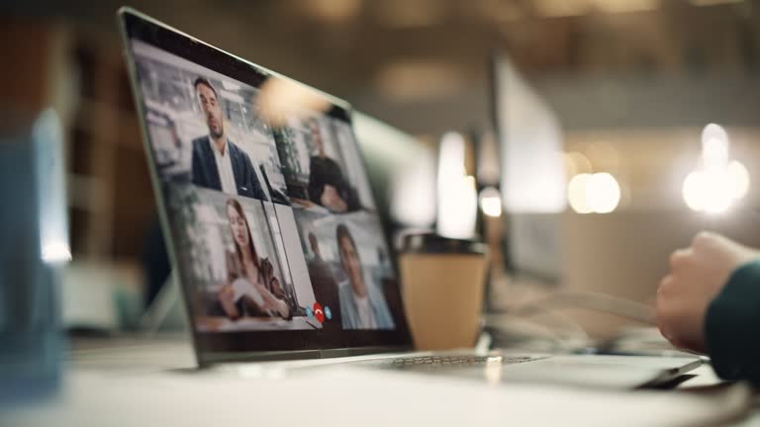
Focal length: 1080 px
Determine the distance from the coffee cup lid located at (440, 244) to the paper coffee cup located at (442, 290). Measure in metres.
=> ~0.044 m.
What is the Euclidean distance between the desktop monitor located at (528, 174) and the laptop keyboard located at (454, 362) in metres?
=> ~0.686 m.
What distance separates the coffee cup lid located at (440, 244) from the camera in metres?
=> ~1.026 m.
